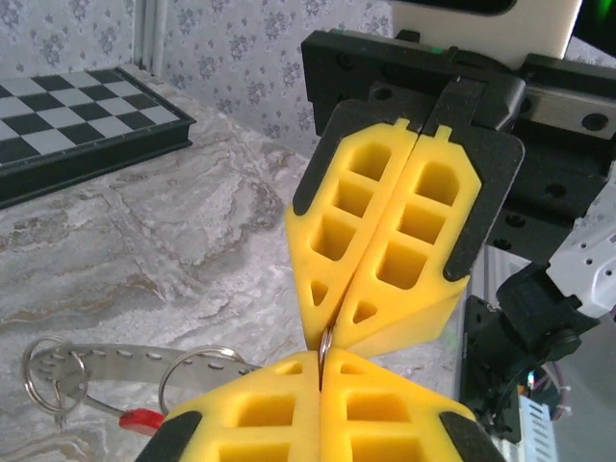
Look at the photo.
what depth is pixel <401, 335> at
Measure in centimetres. Just the number.
9.8
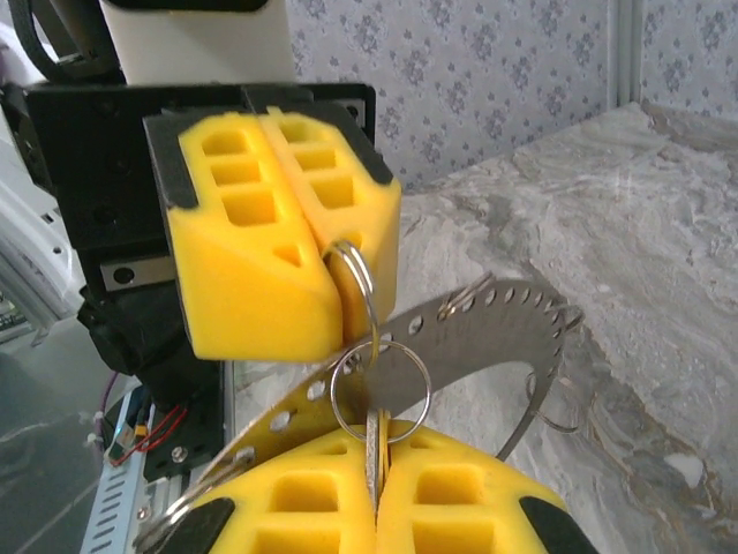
what depth is pixel <393, 149> at
Measure in centimetres. Just the number.
73.1
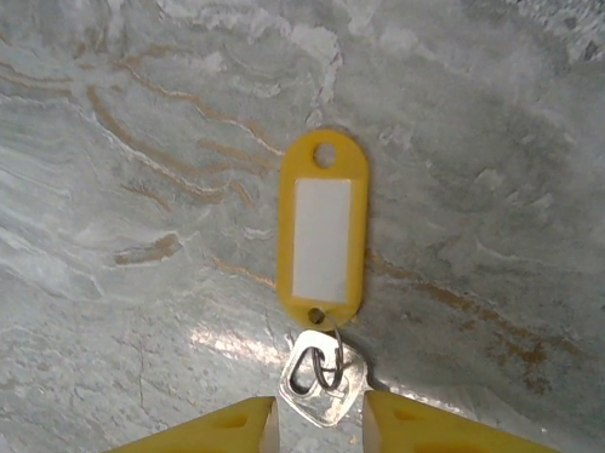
what depth is pixel <386, 112> at
Measure in centimetres. Just the number.
10.7
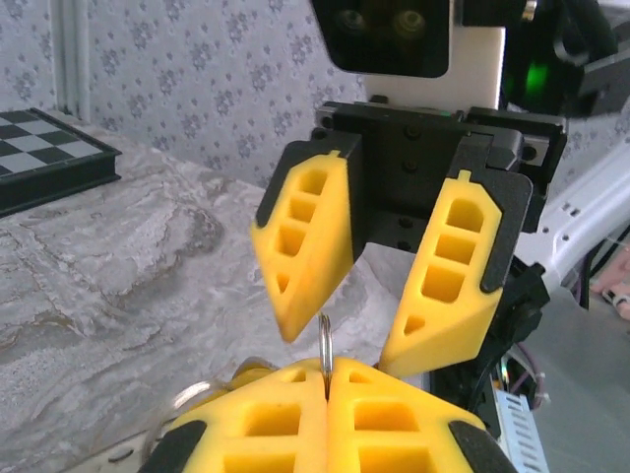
what depth is pixel <391, 363> at
Measure in centimetres. Just the number.
10.8
